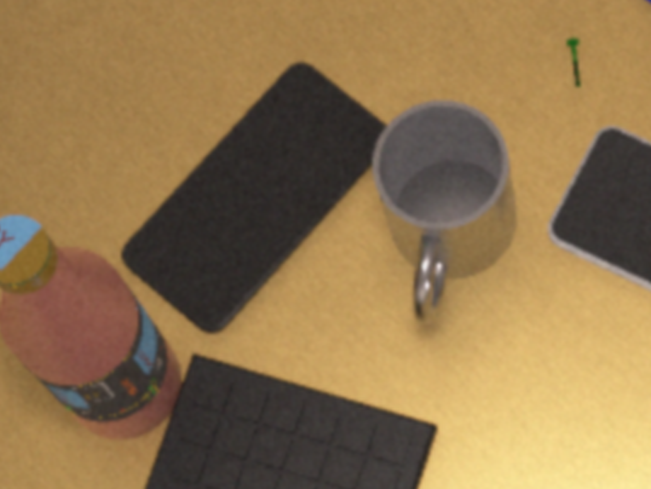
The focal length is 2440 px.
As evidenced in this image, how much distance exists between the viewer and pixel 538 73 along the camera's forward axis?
1280mm

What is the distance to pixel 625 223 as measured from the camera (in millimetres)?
1242

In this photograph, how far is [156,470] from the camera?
1.228m

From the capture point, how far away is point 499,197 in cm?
117.5

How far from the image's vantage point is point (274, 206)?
49.90 inches

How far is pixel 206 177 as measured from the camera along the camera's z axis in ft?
4.189

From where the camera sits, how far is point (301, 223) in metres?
1.263

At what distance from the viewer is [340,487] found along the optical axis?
121.3 centimetres
